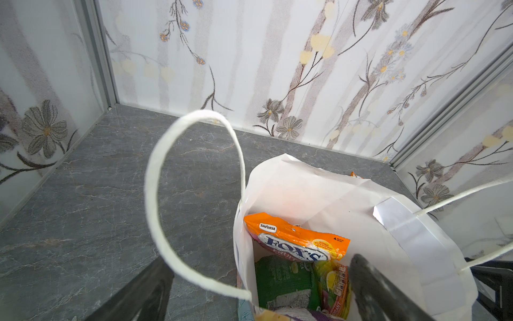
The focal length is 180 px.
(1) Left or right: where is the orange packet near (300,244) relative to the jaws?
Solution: right
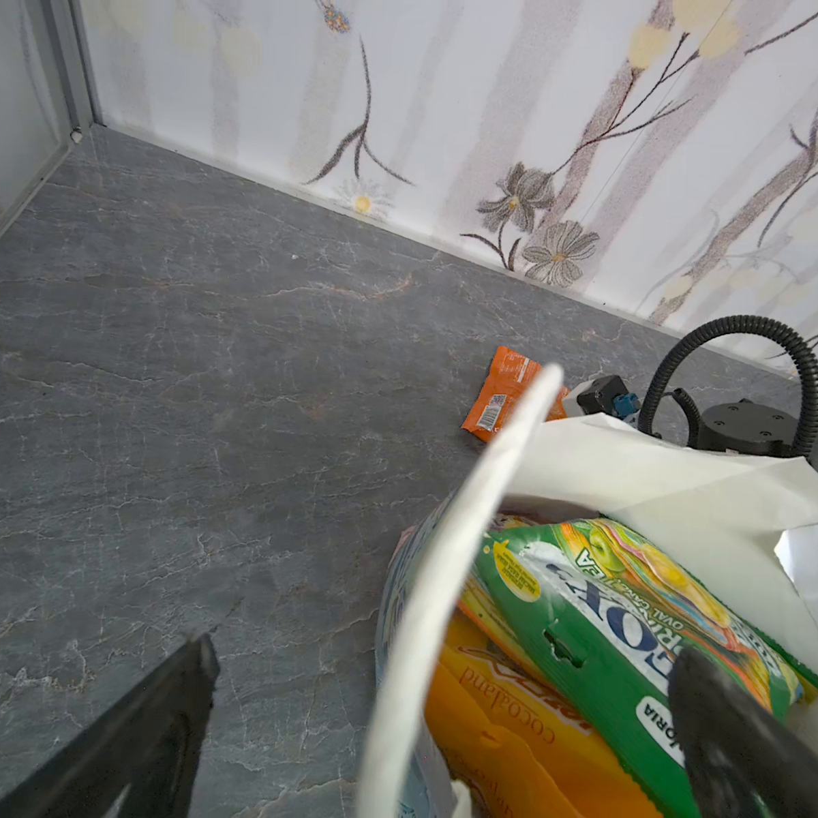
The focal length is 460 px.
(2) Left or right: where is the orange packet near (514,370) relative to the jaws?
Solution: right
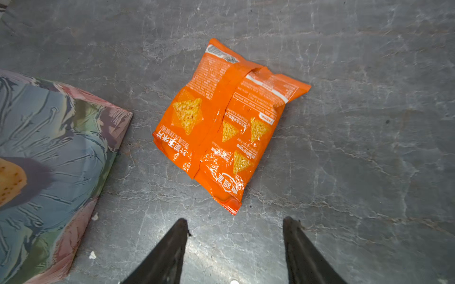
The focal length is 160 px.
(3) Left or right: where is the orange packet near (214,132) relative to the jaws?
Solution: left
